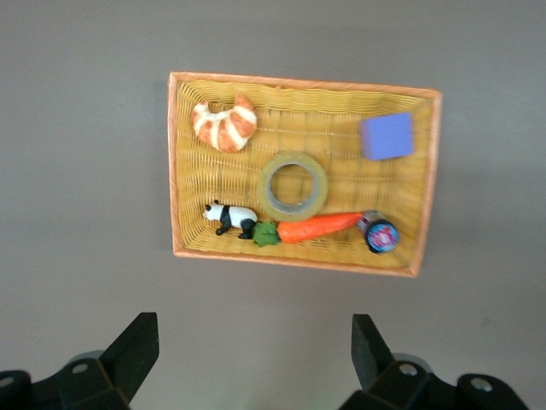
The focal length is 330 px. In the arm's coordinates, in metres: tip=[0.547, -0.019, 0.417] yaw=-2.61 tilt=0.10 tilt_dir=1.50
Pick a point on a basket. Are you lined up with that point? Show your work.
Basket: at (308, 115)
Spot straight below the gripper: (282, 207)
Error right in the picture ≈ 0.044 m
Error up in the picture ≈ 0.148 m
Picture right, in the arm's axes = (cos(yaw), sin(yaw)) = (cos(-2.61), sin(-2.61)) = (-0.862, -0.507)
Picture up, in the arm's axes = (-sin(yaw), cos(yaw)) = (0.507, -0.862)
Move = error right * picture right + error up * picture up = 0.044 * (-0.862, -0.507) + 0.148 * (0.507, -0.862) = (0.037, -0.150) m
New position = tip + move = (0.547, -0.019) + (0.037, -0.150) = (0.584, -0.169) m
Distance to move = sqrt(0.037^2 + (-0.150)^2) = 0.154 m
Lined up (within 0.02 m)? 0.154 >= 0.02, so no
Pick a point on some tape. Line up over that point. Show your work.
Tape: at (283, 213)
Spot straight below the gripper: (282, 207)
Error right in the picture ≈ 0.003 m
Error up in the picture ≈ -0.007 m
Picture right, in the arm's axes = (cos(yaw), sin(yaw)) = (cos(-2.61), sin(-2.61)) = (-0.862, -0.507)
Picture up, in the arm's axes = (-sin(yaw), cos(yaw)) = (0.507, -0.862)
Move = error right * picture right + error up * picture up = 0.003 * (-0.862, -0.507) + (-0.007) * (0.507, -0.862) = (-0.006, 0.005) m
New position = tip + move = (0.547, -0.019) + (-0.006, 0.005) = (0.541, -0.014) m
Distance to move = sqrt((-0.006)^2 + 0.005^2) = 0.008 m
Lined up already (within 0.02 m)? 0.008 < 0.02, so yes
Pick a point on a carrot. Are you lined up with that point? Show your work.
Carrot: at (293, 232)
Spot straight below the gripper: (282, 207)
Error right in the picture ≈ 0.017 m
Error up in the picture ≈ -0.042 m
Picture right, in the arm's axes = (cos(yaw), sin(yaw)) = (cos(-2.61), sin(-2.61)) = (-0.862, -0.507)
Picture up, in the arm's axes = (-sin(yaw), cos(yaw)) = (0.507, -0.862)
Move = error right * picture right + error up * picture up = 0.017 * (-0.862, -0.507) + (-0.042) * (0.507, -0.862) = (-0.036, 0.028) m
New position = tip + move = (0.547, -0.019) + (-0.036, 0.028) = (0.511, 0.009) m
Distance to move = sqrt((-0.036)^2 + 0.028^2) = 0.046 m
Lined up (within 0.02 m)? 0.046 >= 0.02, so no
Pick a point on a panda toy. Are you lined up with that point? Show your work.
Panda toy: at (237, 217)
Spot straight below the gripper: (282, 207)
Error right in the picture ≈ -0.074 m
Error up in the picture ≈ -0.016 m
Picture right, in the arm's axes = (cos(yaw), sin(yaw)) = (cos(-2.61), sin(-2.61)) = (-0.862, -0.507)
Picture up, in the arm's axes = (-sin(yaw), cos(yaw)) = (0.507, -0.862)
Move = error right * picture right + error up * picture up = -0.074 * (-0.862, -0.507) + (-0.016) * (0.507, -0.862) = (0.056, 0.051) m
New position = tip + move = (0.547, -0.019) + (0.056, 0.051) = (0.603, 0.032) m
Distance to move = sqrt(0.056^2 + 0.051^2) = 0.076 m
Lined up (within 0.02 m)? 0.076 >= 0.02, so no
